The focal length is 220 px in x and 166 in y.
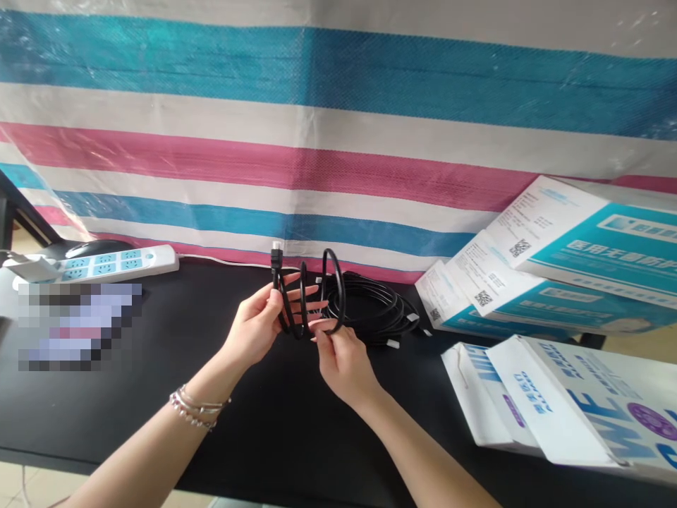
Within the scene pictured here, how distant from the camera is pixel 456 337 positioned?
434mm

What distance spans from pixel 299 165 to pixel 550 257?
321 mm

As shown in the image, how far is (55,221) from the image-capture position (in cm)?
46.3

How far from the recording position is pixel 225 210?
0.365 m

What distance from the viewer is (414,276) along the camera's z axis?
53.8 centimetres

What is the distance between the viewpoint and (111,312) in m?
0.298

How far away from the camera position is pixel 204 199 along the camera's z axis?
33.9 cm

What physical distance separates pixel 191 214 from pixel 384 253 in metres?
0.394

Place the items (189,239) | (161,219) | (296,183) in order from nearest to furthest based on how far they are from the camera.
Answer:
(296,183) < (161,219) < (189,239)

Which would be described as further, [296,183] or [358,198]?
[358,198]

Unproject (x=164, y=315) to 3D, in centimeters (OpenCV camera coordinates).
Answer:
(-32.7, 15.3, 36.0)

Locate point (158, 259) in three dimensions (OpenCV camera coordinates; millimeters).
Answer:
(-359, 15, 381)

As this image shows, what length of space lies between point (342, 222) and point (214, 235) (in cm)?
27.1

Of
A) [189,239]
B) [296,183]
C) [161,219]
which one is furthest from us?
[189,239]

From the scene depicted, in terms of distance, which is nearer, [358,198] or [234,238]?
[358,198]

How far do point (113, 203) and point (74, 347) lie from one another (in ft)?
1.047

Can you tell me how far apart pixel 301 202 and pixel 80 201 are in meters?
0.420

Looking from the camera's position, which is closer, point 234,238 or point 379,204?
point 379,204

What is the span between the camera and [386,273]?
526mm

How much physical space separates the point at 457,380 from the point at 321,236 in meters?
0.345

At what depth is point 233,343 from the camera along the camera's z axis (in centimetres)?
19.8

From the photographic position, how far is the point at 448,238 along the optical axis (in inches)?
17.36

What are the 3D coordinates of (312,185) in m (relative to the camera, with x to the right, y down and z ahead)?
(-0.043, -0.143, 0.344)
